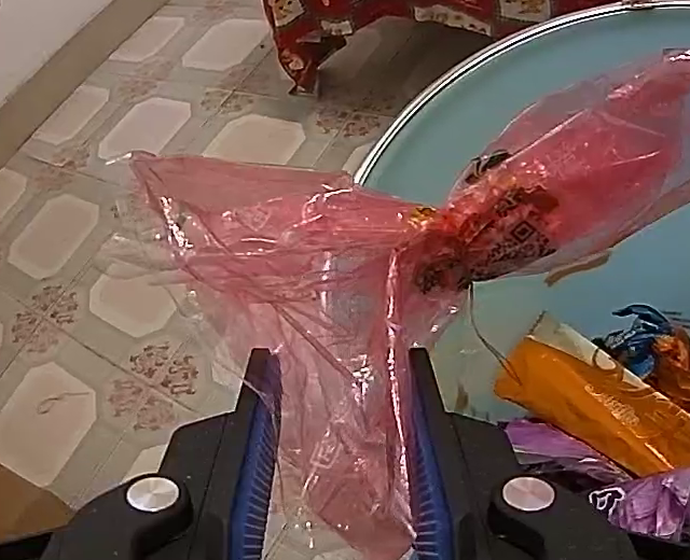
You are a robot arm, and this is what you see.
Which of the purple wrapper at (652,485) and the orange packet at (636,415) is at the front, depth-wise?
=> the purple wrapper
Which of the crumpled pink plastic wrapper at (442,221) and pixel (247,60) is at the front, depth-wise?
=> the crumpled pink plastic wrapper at (442,221)
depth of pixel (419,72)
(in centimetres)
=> 118.3 centimetres
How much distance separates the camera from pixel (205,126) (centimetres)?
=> 129.3 centimetres
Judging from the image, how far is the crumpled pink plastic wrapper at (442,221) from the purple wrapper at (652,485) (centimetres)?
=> 17.5 centimetres
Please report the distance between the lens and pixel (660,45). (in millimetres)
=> 230 millimetres
